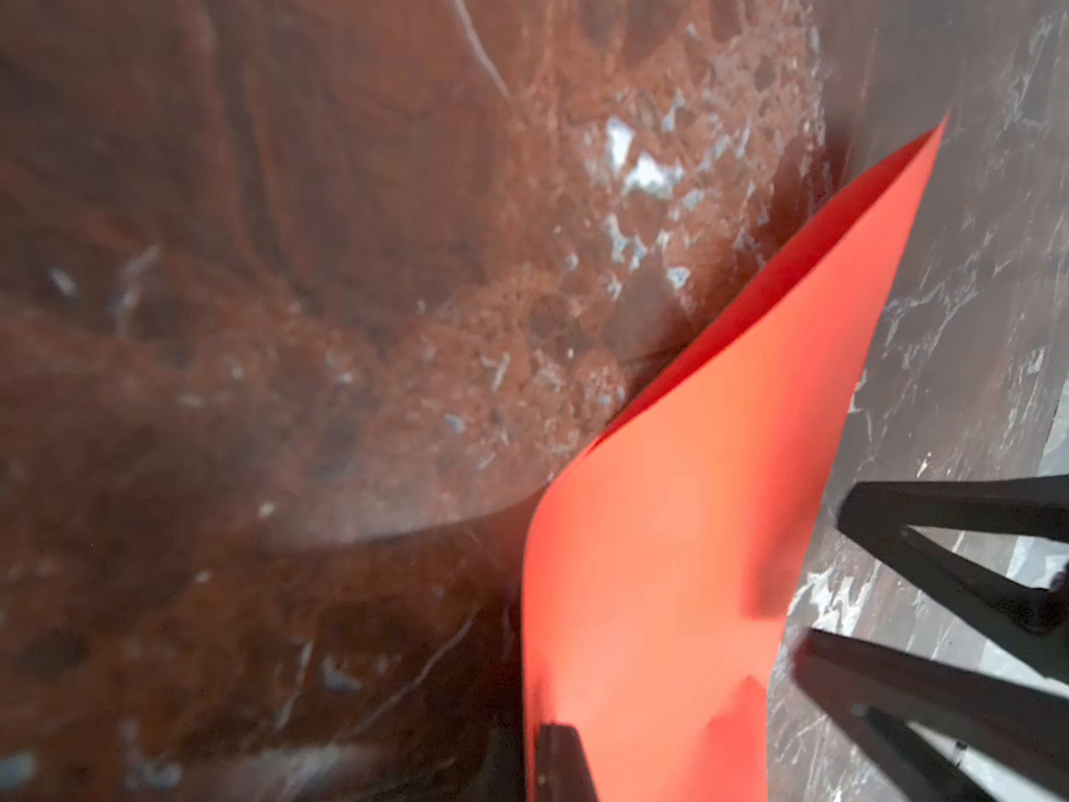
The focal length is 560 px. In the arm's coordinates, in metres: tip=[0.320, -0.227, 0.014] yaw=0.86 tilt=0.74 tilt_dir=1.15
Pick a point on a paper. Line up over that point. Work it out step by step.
Paper: pixel (673, 524)
Going straight down, the gripper lands at: (516, 736)
Offset right in the image ≈ 0.039 m
Offset up in the image ≈ 0.028 m
Image right, in the arm's axes = (cos(yaw), sin(yaw)) = (cos(0.86), sin(0.86)) = (0.652, 0.758)
Image up, in the arm's axes = (-sin(yaw), cos(yaw)) = (-0.758, 0.652)
Move = offset right × image right + offset up × image up = 0.039 × (0.652, 0.758) + 0.028 × (-0.758, 0.652) = (0.004, 0.048) m
Goal = tip + move = (0.320, -0.227) + (0.004, 0.048) = (0.324, -0.179) m
Length of the move = √(0.004² + 0.048²) = 0.048 m
Already lined up (within 0.02 m)? 0.048 ≥ 0.02, so no
